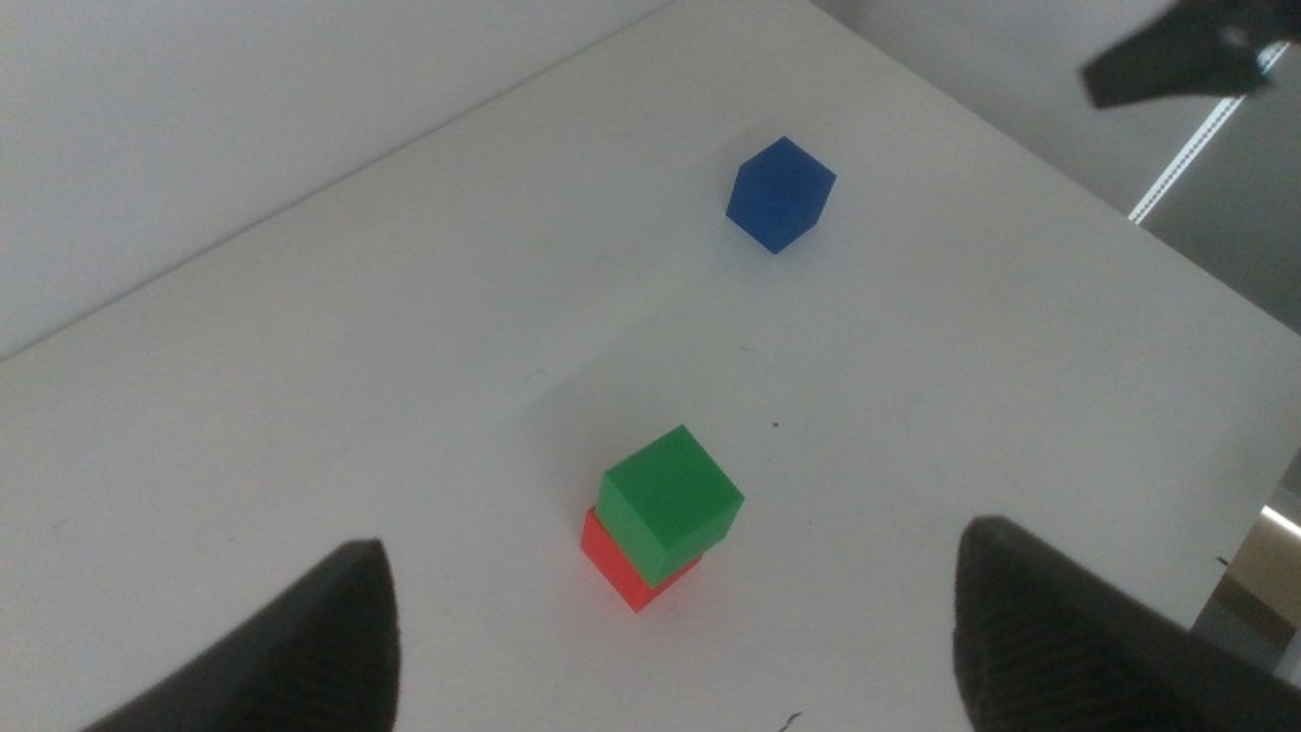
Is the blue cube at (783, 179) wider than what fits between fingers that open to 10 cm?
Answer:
No.
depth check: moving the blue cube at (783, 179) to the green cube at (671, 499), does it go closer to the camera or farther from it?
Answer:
Closer.
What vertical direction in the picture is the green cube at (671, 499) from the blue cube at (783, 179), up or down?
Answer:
Down.
